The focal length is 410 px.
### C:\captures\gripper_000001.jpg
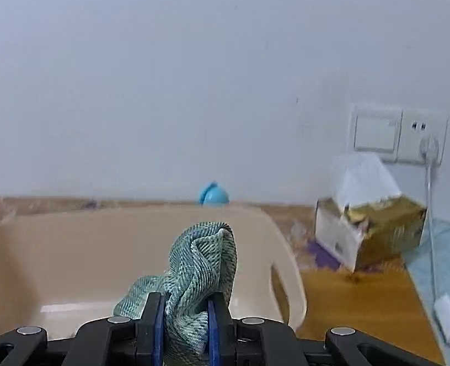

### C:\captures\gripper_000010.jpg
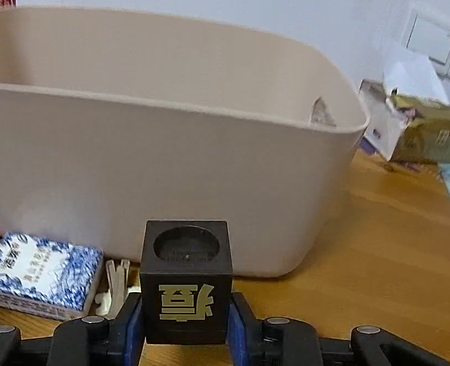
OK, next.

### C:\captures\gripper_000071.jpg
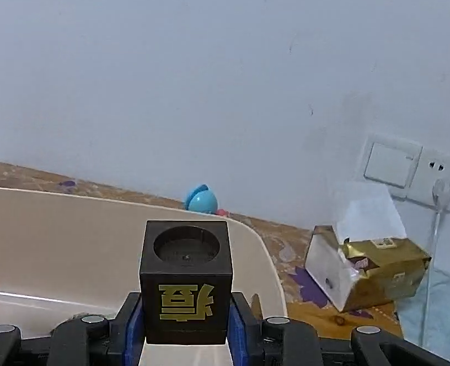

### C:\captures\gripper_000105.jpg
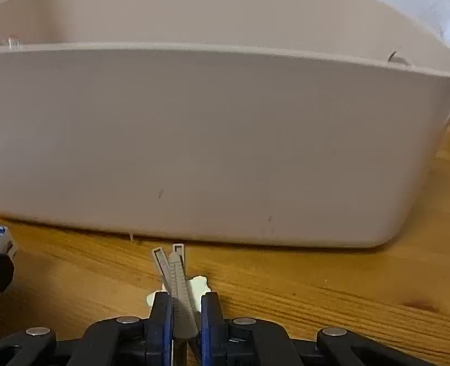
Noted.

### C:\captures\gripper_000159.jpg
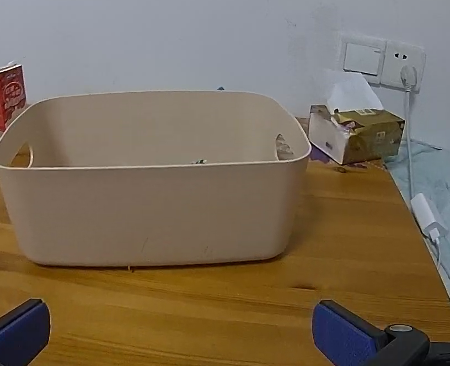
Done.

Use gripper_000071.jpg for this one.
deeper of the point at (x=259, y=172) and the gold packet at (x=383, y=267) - The point at (x=259, y=172).
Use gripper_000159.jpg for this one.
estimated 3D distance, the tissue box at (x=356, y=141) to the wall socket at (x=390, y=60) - 0.242 meters.
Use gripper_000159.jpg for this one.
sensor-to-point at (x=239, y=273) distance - 0.402 meters.
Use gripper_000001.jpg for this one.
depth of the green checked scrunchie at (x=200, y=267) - 0.130 meters.
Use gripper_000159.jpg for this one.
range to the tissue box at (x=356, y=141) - 0.614 meters.
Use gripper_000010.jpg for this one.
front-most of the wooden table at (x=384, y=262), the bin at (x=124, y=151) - The bin.
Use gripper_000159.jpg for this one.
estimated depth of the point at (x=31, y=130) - 0.452 meters.
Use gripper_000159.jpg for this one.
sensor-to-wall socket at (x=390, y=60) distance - 0.732 meters.
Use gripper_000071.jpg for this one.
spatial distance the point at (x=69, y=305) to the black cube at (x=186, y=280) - 0.307 meters.
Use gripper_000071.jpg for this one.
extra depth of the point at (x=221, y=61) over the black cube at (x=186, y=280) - 0.458 meters.
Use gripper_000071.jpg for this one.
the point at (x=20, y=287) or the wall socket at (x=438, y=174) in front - The point at (x=20, y=287).
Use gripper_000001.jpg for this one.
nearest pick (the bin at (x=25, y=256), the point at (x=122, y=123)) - The bin at (x=25, y=256).
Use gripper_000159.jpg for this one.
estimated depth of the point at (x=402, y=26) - 0.699 meters.
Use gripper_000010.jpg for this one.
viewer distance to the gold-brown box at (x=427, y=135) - 0.457 meters.
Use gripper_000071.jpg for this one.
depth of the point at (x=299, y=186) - 0.629 meters.
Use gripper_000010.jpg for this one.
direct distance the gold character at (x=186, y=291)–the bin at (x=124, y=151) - 0.093 meters.
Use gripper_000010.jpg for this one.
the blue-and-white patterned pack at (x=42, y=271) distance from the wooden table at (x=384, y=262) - 0.254 meters.
